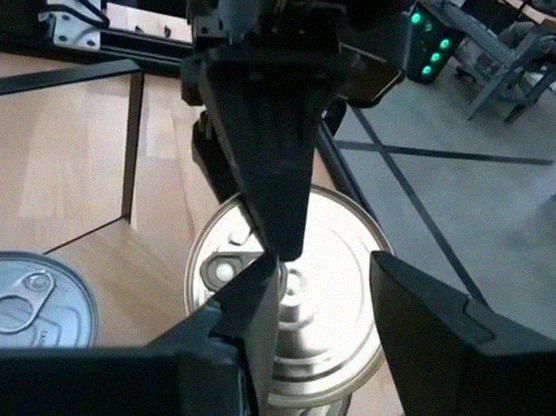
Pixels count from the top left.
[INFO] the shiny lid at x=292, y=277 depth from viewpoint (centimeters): 15
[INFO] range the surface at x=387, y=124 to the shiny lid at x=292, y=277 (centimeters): 250
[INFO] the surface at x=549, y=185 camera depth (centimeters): 268
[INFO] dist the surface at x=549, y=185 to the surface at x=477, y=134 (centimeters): 62
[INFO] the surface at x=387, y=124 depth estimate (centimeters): 247
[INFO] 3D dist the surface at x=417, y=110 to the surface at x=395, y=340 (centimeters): 295
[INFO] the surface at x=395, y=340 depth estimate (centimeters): 9
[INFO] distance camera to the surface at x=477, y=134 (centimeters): 283
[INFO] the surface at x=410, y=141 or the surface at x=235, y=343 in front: surface at x=235, y=343
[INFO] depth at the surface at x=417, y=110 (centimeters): 276
